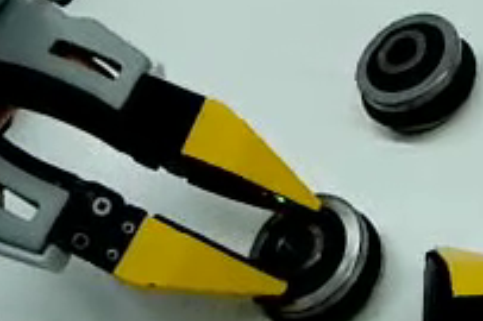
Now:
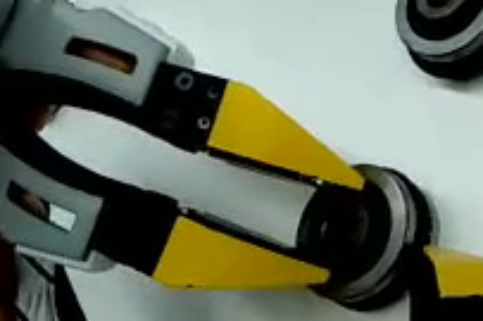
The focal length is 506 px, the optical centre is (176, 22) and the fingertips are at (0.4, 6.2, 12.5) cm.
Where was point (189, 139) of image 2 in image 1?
[161, 146]
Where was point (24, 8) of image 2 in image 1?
[15, 4]
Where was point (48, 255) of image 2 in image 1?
[1, 247]
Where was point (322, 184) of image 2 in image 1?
[283, 202]
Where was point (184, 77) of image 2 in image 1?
[164, 88]
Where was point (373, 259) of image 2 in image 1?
[322, 279]
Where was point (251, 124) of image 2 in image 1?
[223, 138]
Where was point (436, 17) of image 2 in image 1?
[394, 73]
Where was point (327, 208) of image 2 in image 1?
[286, 224]
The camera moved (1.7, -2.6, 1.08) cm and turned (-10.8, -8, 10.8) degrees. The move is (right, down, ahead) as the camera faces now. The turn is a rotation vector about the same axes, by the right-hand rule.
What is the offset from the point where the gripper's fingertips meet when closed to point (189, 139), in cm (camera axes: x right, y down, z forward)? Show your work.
Same point in image 1: (161, 146)
Lens distortion: small
With the camera's turn undone = (161, 146) rotated by (10.8, 8, -10.8) degrees = (245, 43)
Disparity in y = 43 - 139 = -96 px
Pixels from centre = 43 - 22 = 21 px
Depth = (focal length · move down - pixels from centre · move ahead) / disparity = (506 · (-2.6) - 21 · 1.08) / (-96) = (-1315.6 - 22.68) / (-96) = -1338.28 / (-96) = 13.9 cm
Right of the camera = (x - centre x) · depth / focal length = (189 - 176) · 13.9 / 506 = 0.4 cm
Down from the camera = (y - centre y) · depth / focal length = (139 - 22) · 13.9 / 506 = 3.2 cm
From the fingertips = (right, down, depth) - fingertips = (0.4, 3.2, 13.9) - (0.4, 6.2, 12.5) = (0.0, -3.0, 1.4) cm
Would closing now pinch that exact spot? no
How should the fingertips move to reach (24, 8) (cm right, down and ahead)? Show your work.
Same point in image 1: (15, 4)
Lens distortion: small
With the camera's turn undone = (15, 4) rotated by (10.8, 8, -10.8) degrees = (78, -67)
Disparity in y = -67 - 8 = -75 px
Pixels from centre = -67 - 22 = -89 px
Depth = (focal length · move down - pixels from centre · move ahead) / disparity = (506 · (-2.6) - (-89) · 1.08) / (-75) = (-1315.6 - (-96.12)) / (-75) = -1219.48 / (-75) = 16.3 cm
Right of the camera = (x - centre x) · depth / focal length = (24 - 176) · 16.3 / 506 = -4.9 cm
Down from the camera = (y - centre y) · depth / focal length = (8 - 22) · 16.3 / 506 = -0.5 cm
From the fingertips = (right, down, depth) - fingertips = (-4.9, -0.5, 16.3) - (0.4, 6.2, 12.5) = (-5.3, -6.7, 3.8) cm
Would closing now pinch that exact spot? no
